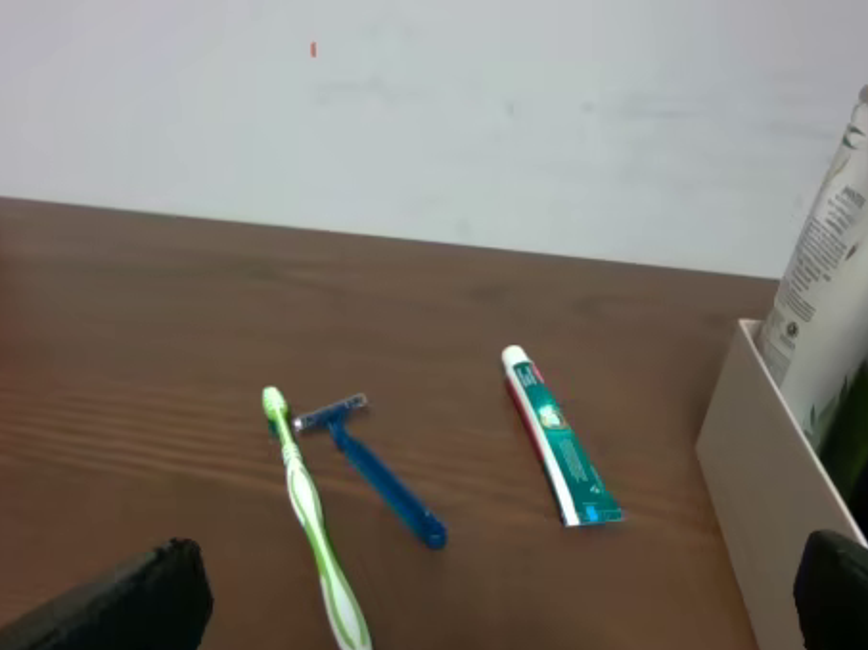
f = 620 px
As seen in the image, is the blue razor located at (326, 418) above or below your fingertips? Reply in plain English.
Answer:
The blue razor located at (326, 418) appears above the fingertips in the image.
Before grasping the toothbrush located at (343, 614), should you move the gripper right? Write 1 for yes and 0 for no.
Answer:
0
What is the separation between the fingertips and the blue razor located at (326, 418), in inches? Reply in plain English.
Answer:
Straight-line range from the fingertips to the blue razor located at (326, 418): 11.5 in.
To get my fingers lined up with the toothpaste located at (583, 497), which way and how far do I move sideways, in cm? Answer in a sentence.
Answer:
Measured left/right from the fingertips, the toothpaste located at (583, 497) sits 5.0 cm to the right.
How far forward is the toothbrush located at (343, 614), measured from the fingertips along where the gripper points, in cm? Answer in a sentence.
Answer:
Along the gripper's pointing direction, the toothbrush located at (343, 614) lies ahead of the fingertips by 11.0 cm.
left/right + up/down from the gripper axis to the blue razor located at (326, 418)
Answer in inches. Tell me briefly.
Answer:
It's 3.8 in to the left and 5.1 in down.
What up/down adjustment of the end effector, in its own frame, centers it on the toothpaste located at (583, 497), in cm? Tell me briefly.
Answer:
Move the gripper 14.2 cm down.
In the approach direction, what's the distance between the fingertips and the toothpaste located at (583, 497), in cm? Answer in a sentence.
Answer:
The remaining forward travel before the fingers are even with the toothpaste located at (583, 497) is 18.7 cm.
